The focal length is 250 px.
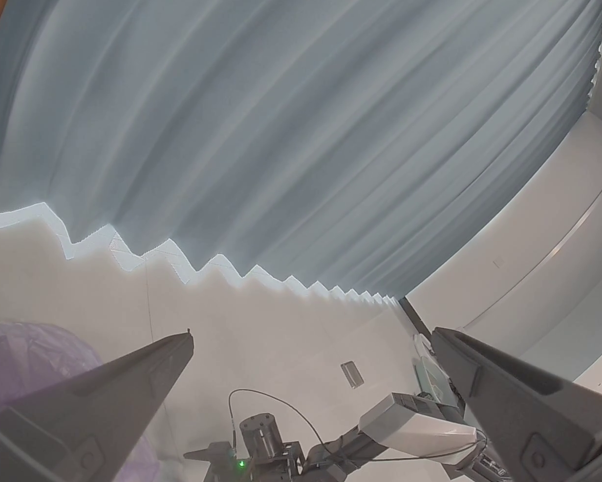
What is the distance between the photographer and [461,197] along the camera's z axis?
128.3cm

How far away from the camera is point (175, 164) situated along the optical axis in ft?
1.669

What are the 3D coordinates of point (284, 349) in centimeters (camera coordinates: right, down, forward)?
(-5.8, 38.7, 87.4)

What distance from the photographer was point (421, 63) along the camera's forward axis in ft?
1.933

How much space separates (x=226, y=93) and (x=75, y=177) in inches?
14.97

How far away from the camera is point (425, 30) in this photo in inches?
17.82

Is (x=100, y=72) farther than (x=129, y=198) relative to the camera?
No

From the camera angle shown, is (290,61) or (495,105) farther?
(495,105)

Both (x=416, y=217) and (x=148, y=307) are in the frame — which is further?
(x=416, y=217)

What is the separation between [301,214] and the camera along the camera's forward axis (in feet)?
2.701

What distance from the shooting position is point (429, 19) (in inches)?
17.27

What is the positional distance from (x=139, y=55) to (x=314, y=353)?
1.061 meters

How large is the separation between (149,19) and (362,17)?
0.467 metres

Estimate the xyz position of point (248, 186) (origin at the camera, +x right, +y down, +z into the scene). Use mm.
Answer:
(-140, -143, 656)

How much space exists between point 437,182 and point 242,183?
34.38 inches

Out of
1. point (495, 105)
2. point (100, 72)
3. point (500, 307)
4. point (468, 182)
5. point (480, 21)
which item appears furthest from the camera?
point (500, 307)

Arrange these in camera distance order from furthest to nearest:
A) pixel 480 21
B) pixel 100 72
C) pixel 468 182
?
pixel 468 182 > pixel 480 21 > pixel 100 72

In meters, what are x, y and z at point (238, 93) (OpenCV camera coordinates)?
(-0.126, -0.286, 0.436)

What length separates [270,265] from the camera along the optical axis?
39.86 inches

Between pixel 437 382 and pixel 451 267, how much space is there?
111.1cm

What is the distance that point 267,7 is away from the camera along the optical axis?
36.6 centimetres

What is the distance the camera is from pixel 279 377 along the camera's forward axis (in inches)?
30.08

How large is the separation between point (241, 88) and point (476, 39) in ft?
2.444
